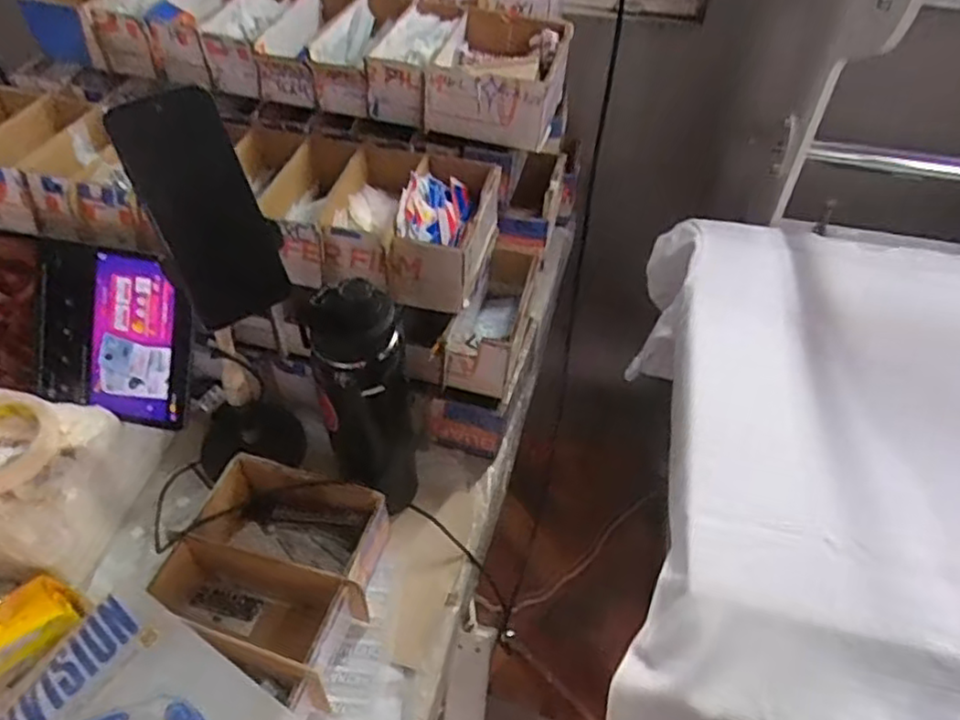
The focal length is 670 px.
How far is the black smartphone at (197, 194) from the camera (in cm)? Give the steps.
Opposite edges: (149, 94), (258, 315)
Physical size parallel to the image plane ≈ 18.3 cm
Apparent size = √((258 − 149)² + (315 − 94)²) = 246 px
Depth = focal length × physical size / apparent size = 670 × 18.3 / 246 = 49.8 cm
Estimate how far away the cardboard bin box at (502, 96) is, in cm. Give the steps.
Opposite edges: (424, 68), (562, 93)
Physical size parallel to the image plane ≈ 15.9 cm
Apparent size = √((562 − 424)² + (93 − 68)²) = 140 px
Depth = focal length × physical size / apparent size = 670 × 15.9 / 140 = 76.1 cm
